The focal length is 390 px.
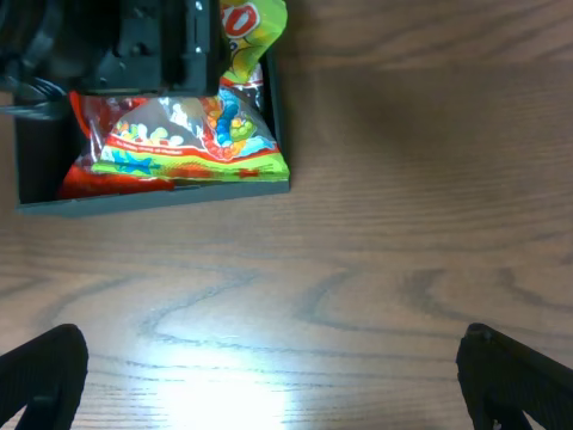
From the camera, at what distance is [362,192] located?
341mm

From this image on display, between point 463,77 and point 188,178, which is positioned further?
point 463,77

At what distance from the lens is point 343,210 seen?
1.117ft

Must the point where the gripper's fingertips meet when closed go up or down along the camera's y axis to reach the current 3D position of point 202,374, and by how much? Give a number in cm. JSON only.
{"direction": "down", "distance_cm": 10.4}

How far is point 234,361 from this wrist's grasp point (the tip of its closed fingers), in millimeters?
258

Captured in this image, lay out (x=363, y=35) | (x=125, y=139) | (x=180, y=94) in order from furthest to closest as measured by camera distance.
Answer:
(x=363, y=35)
(x=125, y=139)
(x=180, y=94)

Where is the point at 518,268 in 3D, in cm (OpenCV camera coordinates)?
(19.5, 4.5, 33.4)

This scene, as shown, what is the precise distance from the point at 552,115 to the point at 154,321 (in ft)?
1.282

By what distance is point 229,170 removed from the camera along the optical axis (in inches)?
11.12

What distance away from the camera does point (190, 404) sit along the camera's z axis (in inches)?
13.03

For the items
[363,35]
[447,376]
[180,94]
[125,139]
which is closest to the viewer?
[180,94]

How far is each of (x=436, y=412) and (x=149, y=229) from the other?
29.0 centimetres

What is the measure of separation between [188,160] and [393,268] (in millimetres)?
192

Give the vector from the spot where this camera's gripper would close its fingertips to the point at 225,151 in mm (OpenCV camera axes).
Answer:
(-38, -79, 173)

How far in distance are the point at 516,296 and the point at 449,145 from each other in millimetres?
139

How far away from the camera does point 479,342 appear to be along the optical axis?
8.8 centimetres

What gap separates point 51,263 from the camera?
13.48 inches

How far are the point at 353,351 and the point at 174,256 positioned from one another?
6.91 inches

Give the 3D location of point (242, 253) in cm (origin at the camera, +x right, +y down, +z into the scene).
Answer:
(-3.9, 3.4, 34.0)

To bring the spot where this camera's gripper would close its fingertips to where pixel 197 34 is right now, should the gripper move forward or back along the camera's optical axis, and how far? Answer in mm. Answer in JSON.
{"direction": "forward", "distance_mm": 88}

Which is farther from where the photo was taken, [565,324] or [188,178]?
[565,324]

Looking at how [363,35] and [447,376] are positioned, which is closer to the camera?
[447,376]

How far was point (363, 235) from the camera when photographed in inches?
13.32

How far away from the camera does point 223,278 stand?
33.8 cm

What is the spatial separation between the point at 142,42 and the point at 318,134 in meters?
0.198

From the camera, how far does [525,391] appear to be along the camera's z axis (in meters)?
0.072

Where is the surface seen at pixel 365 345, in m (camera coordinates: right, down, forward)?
(0.067, 0.111, 0.331)
